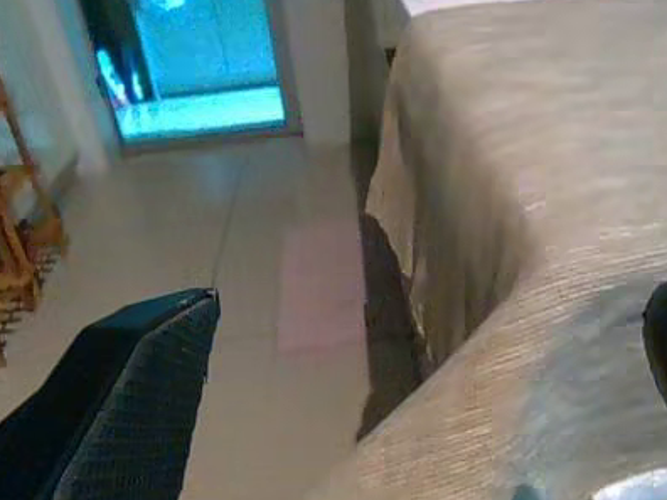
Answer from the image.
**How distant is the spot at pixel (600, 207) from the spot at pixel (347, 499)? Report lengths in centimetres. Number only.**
11.0

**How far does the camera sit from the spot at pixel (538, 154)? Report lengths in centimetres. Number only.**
22.8

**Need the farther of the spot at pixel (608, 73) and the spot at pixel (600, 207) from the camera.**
spot at pixel (608, 73)

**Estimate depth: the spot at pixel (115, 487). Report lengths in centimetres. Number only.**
7.2

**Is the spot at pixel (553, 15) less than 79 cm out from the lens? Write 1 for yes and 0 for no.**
1

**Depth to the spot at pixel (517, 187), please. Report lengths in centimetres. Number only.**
21.4

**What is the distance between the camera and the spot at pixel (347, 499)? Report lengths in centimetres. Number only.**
19.7

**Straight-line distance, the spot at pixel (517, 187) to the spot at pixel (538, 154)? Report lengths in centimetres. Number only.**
2.2

